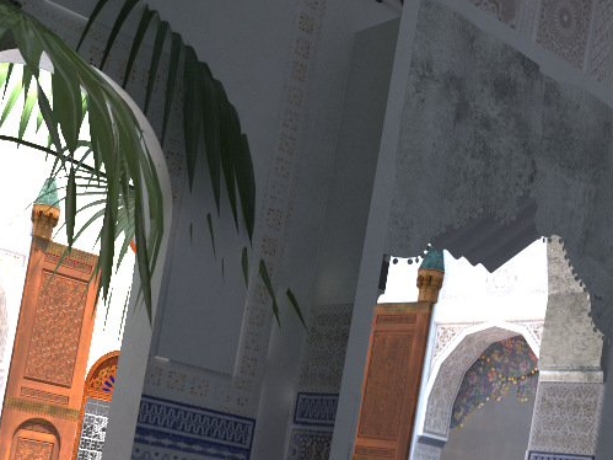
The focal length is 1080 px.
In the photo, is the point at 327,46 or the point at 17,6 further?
the point at 327,46

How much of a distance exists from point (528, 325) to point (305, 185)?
4034mm

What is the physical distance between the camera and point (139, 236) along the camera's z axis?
227cm

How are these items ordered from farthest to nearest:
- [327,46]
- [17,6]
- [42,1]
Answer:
[327,46], [42,1], [17,6]

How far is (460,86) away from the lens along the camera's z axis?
325 centimetres

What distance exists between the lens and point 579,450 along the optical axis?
3.62 metres

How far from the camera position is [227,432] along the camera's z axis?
9.73 ft

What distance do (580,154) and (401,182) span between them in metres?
0.80

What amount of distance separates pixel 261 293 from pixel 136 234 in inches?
34.0

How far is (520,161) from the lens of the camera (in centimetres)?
340

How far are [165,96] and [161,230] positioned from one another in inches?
24.4

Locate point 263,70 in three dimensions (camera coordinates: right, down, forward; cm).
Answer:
(-12, -43, 316)

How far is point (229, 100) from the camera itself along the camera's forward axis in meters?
3.08

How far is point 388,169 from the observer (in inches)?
120

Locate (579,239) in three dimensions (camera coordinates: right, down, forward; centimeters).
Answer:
(88, 4, 356)

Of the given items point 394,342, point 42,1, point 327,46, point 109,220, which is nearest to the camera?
point 109,220

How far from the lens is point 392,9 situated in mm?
3534

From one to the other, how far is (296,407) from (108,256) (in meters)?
1.12

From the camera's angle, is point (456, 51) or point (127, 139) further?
point (456, 51)

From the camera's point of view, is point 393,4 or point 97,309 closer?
point 393,4

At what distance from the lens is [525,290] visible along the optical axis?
7.04m

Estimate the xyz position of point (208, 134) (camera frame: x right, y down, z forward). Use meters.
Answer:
(-0.26, -0.24, 2.90)

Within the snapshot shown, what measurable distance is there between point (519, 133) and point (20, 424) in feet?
16.5
